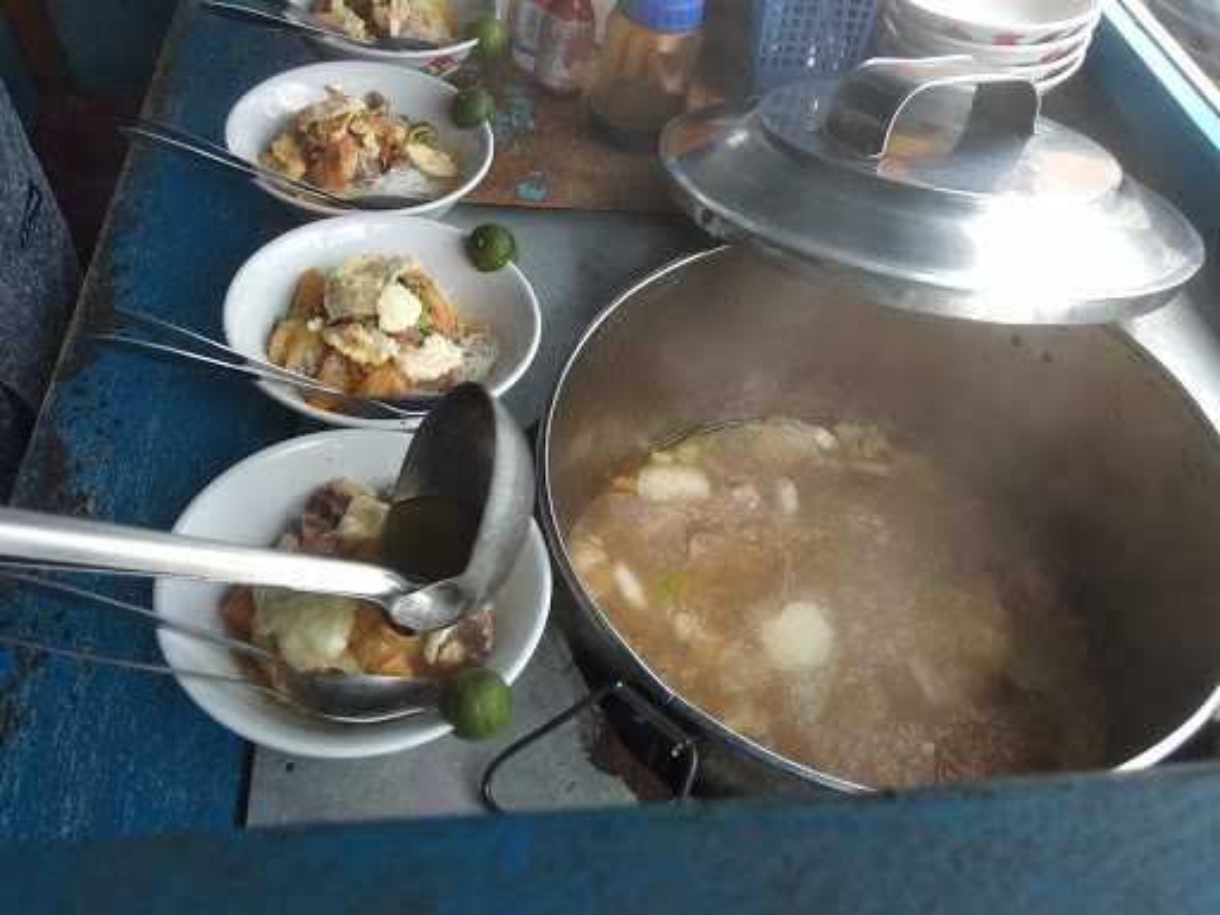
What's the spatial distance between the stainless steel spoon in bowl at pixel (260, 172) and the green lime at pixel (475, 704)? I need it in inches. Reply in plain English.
15.5 in
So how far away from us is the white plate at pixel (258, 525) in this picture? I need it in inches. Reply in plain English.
28.5 in or so.
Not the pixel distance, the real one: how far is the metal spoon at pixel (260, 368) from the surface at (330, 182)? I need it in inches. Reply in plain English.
~7.5 in
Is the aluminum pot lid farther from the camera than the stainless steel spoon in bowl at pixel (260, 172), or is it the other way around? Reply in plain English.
The stainless steel spoon in bowl, it's more distant.
